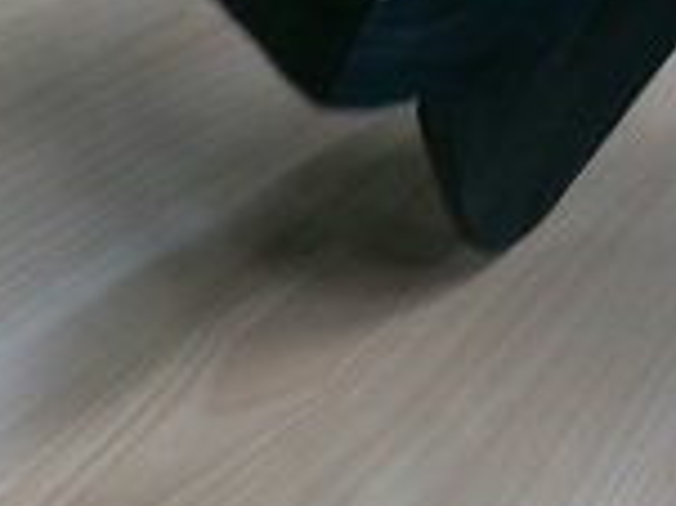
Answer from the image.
| nearer of pixel (145, 391) and pixel (548, 279) | pixel (145, 391) |
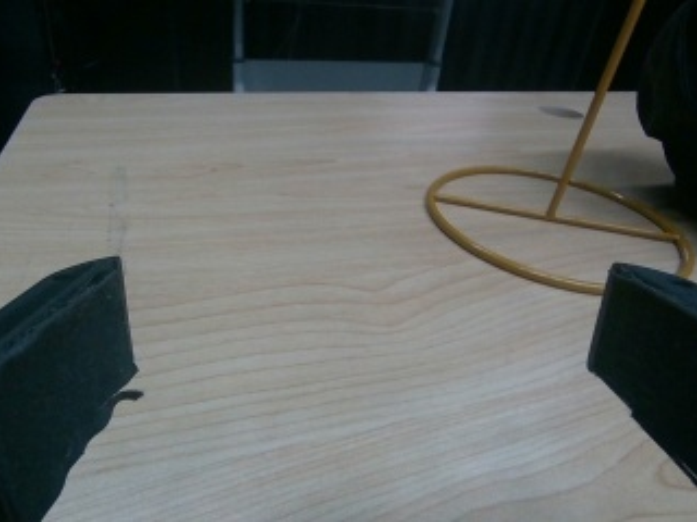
| nearer of pixel (414, 72) and pixel (133, 112) | pixel (133, 112) |
